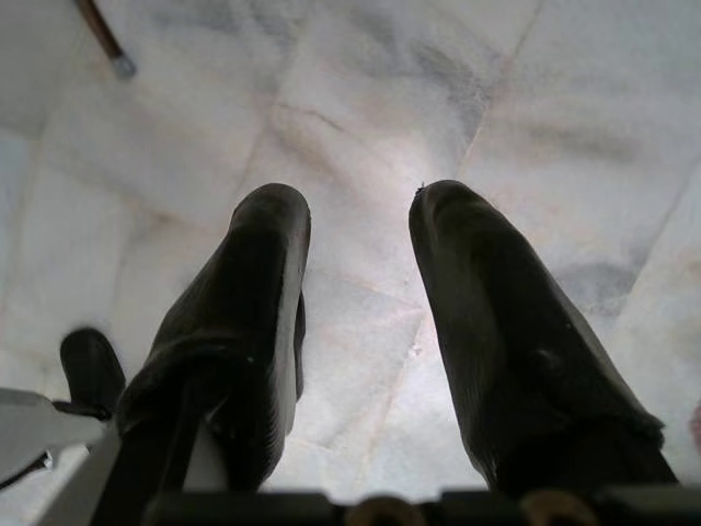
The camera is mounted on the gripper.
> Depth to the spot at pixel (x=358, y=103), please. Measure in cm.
57.9 centimetres
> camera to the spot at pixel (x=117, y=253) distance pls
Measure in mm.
575 millimetres
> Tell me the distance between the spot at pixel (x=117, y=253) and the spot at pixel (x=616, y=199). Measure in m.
0.689 metres
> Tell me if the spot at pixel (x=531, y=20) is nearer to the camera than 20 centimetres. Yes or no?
No
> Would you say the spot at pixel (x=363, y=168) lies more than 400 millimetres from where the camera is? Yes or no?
Yes
